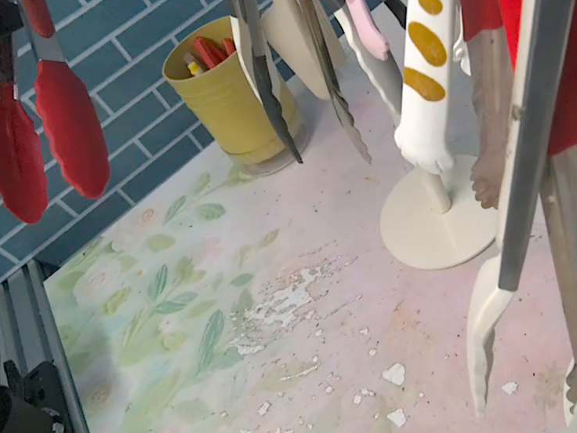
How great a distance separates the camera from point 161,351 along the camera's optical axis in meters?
0.62

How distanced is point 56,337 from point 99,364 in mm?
94

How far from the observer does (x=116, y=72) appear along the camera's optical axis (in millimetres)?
791

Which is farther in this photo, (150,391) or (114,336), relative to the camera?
(114,336)

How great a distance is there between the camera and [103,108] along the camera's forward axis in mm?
804

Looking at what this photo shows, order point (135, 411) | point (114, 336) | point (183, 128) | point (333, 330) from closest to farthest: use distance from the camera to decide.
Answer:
point (333, 330)
point (135, 411)
point (114, 336)
point (183, 128)

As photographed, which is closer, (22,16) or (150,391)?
(22,16)

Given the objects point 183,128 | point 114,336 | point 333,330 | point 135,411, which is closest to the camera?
point 333,330

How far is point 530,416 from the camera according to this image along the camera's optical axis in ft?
1.24

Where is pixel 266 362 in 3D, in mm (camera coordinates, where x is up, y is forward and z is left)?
(-131, 535, 14)

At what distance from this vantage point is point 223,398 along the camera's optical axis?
536 millimetres

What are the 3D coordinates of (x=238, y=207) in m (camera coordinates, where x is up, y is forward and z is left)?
(0.011, 0.703, 0.054)

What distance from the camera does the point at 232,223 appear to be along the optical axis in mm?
690

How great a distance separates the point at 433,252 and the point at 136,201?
0.53m

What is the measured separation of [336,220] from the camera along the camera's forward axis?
23.78 inches

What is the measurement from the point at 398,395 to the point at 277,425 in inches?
4.43

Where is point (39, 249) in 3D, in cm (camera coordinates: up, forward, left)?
(-4.1, 85.4, 33.4)

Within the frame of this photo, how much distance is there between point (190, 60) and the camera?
690mm

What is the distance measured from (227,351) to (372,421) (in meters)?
0.18

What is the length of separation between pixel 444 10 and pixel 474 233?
0.36 meters

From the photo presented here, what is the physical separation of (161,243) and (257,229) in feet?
0.48

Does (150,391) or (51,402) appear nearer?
(150,391)

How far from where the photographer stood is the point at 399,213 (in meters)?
0.56
